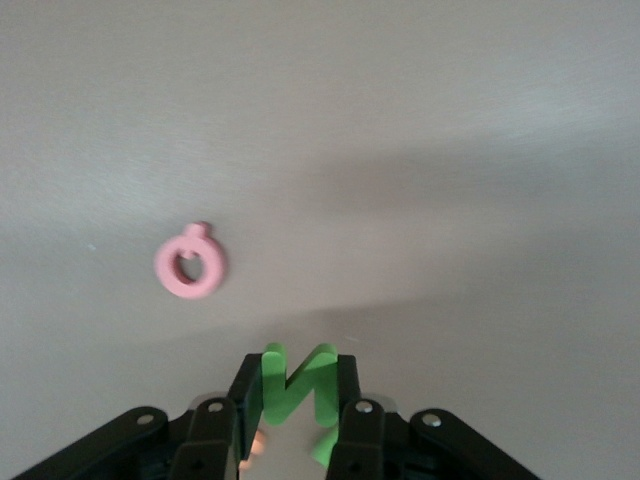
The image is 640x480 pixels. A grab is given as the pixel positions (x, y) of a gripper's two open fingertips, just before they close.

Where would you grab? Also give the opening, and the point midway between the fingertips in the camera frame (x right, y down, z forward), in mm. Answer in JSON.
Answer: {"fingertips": [[163, 218], [221, 308]], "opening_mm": 55, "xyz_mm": [-68, 10, 202]}

